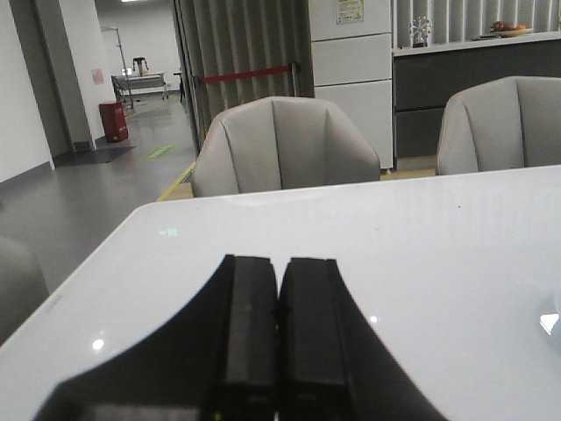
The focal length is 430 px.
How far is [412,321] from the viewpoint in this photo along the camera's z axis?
18.23 inches

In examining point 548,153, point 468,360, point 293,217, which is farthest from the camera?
point 548,153

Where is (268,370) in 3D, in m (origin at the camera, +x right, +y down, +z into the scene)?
(-0.002, 0.031, 0.076)

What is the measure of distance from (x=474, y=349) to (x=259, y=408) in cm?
40.7

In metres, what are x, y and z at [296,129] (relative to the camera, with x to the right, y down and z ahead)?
(0.044, -0.174, 1.211)

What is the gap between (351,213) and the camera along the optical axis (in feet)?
2.542

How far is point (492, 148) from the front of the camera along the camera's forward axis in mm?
1075

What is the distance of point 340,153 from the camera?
115.8 cm

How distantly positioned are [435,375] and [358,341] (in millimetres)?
355

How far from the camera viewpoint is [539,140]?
1071 mm

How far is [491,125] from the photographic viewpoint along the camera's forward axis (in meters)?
1.078

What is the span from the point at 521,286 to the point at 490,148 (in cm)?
65.5

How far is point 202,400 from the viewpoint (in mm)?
63

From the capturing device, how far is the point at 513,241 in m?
0.609

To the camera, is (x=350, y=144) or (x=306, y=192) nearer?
(x=306, y=192)

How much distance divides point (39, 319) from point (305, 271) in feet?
1.818

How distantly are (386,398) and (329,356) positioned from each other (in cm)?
1.3

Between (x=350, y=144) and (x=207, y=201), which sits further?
(x=350, y=144)

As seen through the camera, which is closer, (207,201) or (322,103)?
(207,201)

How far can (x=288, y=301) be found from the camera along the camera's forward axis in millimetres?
95

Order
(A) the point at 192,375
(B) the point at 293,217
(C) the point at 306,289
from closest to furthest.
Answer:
(A) the point at 192,375 → (C) the point at 306,289 → (B) the point at 293,217

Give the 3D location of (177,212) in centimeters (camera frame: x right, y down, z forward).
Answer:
(-21.2, 4.4, 87.9)
